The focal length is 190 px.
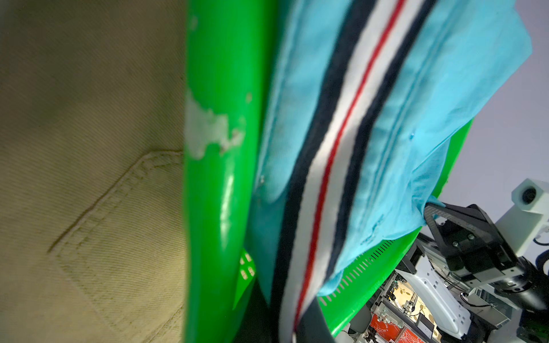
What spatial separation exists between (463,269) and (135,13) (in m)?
0.380

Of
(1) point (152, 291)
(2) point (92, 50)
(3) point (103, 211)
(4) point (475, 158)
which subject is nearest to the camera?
(2) point (92, 50)

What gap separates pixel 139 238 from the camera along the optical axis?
116mm

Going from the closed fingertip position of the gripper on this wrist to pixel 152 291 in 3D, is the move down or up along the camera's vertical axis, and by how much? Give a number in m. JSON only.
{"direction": "down", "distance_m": 0.031}

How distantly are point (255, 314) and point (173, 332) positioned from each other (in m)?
0.157

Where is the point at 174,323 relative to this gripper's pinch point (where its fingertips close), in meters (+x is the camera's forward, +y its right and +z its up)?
(0.065, -0.084, -0.071)

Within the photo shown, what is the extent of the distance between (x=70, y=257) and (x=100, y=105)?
0.243 feet

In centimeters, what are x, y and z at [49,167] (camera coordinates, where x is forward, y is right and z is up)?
(8.0, -9.4, 0.1)

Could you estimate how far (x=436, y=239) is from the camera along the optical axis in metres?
0.262

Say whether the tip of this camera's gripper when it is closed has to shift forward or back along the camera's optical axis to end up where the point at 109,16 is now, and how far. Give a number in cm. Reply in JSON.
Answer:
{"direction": "back", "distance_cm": 1.9}

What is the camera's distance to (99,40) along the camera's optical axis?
0.076m

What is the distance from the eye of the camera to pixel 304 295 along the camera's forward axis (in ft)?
0.211

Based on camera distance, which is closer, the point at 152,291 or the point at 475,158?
the point at 152,291

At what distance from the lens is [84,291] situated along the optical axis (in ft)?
0.347

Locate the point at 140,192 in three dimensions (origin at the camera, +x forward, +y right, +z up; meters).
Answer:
(0.107, -0.075, -0.012)

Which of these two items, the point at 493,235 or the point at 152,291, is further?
the point at 493,235

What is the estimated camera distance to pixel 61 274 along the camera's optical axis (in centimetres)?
9.6

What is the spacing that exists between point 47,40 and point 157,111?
40 mm

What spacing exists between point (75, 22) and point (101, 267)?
0.366ft

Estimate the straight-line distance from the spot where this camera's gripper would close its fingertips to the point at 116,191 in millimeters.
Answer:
91

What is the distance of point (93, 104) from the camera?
0.081 meters

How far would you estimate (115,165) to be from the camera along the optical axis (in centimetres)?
9.4

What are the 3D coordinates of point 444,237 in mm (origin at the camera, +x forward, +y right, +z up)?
(259, 228, -87)

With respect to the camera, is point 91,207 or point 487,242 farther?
point 487,242

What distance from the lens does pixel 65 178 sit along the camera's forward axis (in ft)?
0.277

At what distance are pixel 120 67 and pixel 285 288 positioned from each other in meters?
0.107

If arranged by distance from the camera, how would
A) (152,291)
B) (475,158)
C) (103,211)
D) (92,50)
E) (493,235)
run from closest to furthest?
(92,50) < (103,211) < (152,291) < (493,235) < (475,158)
